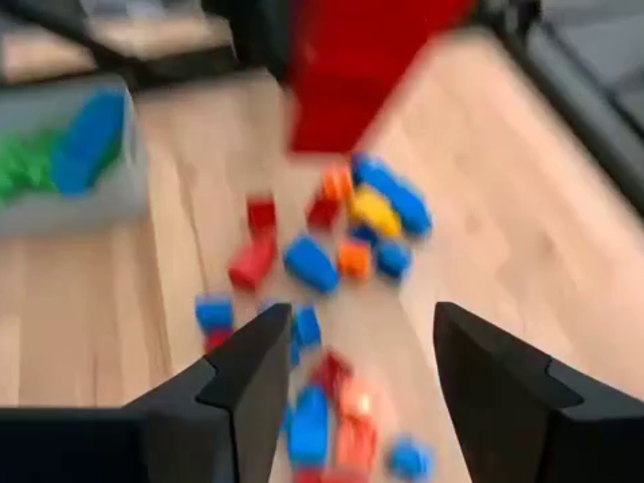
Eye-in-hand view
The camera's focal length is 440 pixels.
Which direction, right or left in the image, do you nudge the red one-stud block seen at (255, 259) to move it nearer the small blue block seen at (392, 254)? Return JSON.
Answer:
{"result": "right"}
To push the small blue block seen at (392, 254) away from the red one-stud block seen at (255, 259), should I put my hand on the right or left side of the small blue block seen at (392, 254), as seen from the camera? Return JSON.
Answer:
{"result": "left"}
